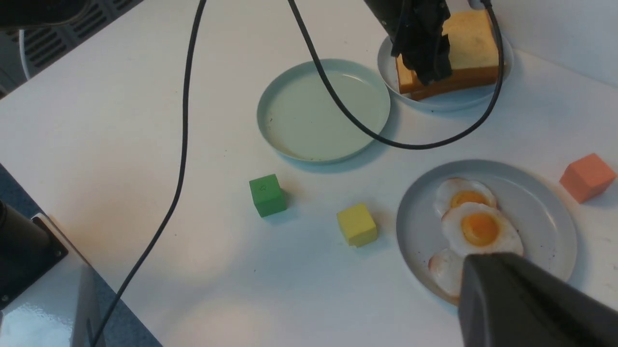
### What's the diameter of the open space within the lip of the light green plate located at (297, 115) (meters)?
0.169 m

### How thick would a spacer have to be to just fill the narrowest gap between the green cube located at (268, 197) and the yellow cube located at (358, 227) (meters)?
0.072 m

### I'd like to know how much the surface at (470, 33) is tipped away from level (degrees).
5 deg

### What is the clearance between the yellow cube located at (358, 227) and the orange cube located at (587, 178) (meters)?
0.219 m

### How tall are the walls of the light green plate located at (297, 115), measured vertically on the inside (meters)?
0.013 m

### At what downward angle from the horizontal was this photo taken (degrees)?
56 deg

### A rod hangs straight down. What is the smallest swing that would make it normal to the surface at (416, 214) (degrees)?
3 deg

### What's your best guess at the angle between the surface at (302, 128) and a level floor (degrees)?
1 deg

